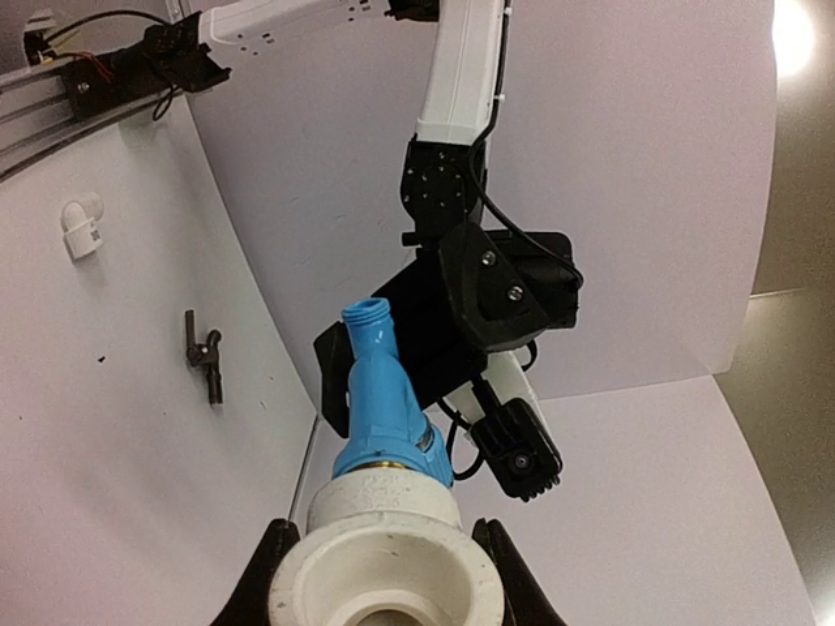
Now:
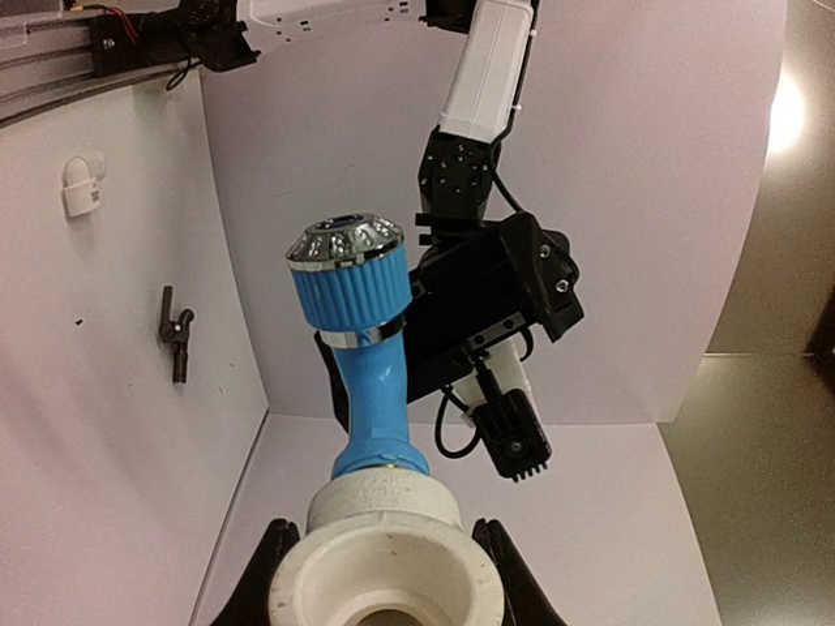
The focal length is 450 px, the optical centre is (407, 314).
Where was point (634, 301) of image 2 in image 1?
[668, 250]
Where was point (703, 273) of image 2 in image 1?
[735, 209]
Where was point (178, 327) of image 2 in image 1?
[205, 350]
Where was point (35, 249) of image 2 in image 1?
[45, 296]
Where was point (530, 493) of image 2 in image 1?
[590, 465]
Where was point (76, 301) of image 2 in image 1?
[94, 340]
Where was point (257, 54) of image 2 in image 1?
[228, 71]
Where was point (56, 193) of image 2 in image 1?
[58, 239]
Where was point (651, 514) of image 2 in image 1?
[718, 470]
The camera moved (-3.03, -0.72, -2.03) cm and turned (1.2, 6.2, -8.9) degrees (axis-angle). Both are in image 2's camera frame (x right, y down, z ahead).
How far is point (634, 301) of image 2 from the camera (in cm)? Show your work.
Same point in image 1: (668, 250)
Lens distortion: too large to triangulate
Depth ≈ 78.7 cm
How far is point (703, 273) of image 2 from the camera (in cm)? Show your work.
Same point in image 1: (735, 209)
Lens distortion: too large to triangulate
Depth ≈ 73.7 cm
